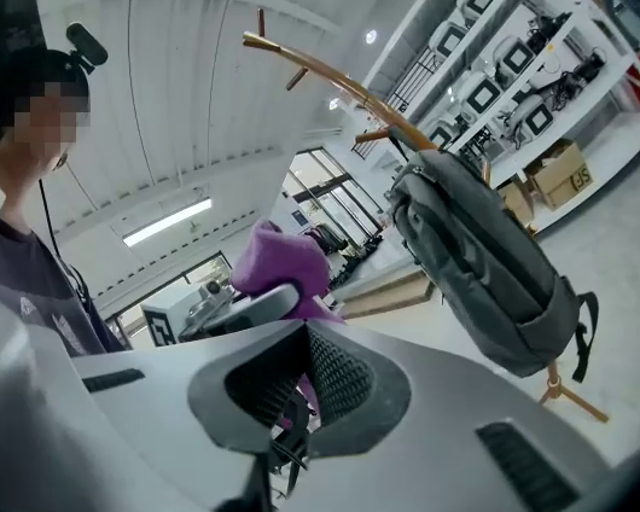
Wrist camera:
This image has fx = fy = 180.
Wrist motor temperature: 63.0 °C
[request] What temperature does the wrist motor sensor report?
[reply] 63.0 °C
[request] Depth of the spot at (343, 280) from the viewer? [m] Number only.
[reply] 4.3
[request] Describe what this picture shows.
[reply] A tilted wide-angle view of a bright indoor workspace shows a backpack hanging on a wooden stand, a purple object, shelves of equipment and a person at the left, with a pale gripper in the foreground.
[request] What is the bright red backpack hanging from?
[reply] The backpack is grey, not red; it hangs from a wooden stand.
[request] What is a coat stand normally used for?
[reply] Hanging coats, hats and bags.
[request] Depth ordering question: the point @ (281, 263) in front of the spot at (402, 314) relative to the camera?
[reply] Yes.
